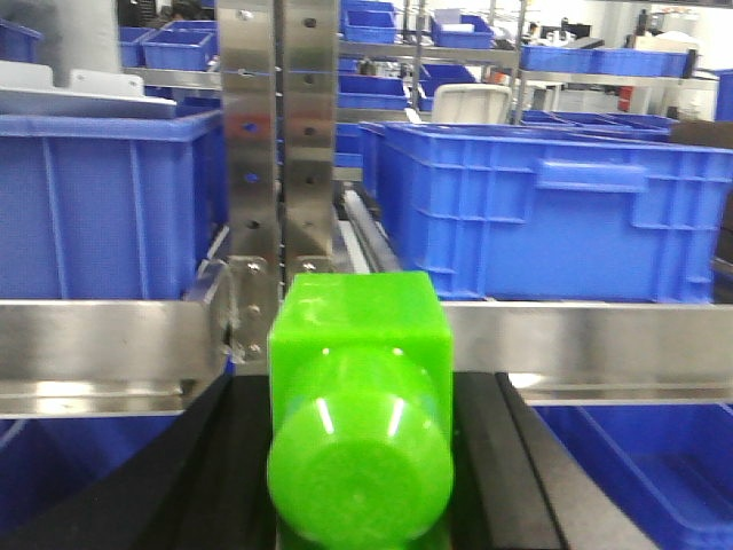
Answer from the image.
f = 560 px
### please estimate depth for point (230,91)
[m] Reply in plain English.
That's 0.522 meters.

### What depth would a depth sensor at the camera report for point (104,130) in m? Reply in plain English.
Maybe 0.449 meters.

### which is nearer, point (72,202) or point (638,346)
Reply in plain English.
That would be point (72,202).

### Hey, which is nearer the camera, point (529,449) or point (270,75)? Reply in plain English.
Point (529,449), I think.

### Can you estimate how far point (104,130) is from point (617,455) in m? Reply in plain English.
Roughly 0.912 meters.

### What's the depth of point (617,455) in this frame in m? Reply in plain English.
Roughly 0.943 meters from the viewpoint.

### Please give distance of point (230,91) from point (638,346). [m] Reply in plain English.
They're about 0.458 meters apart.

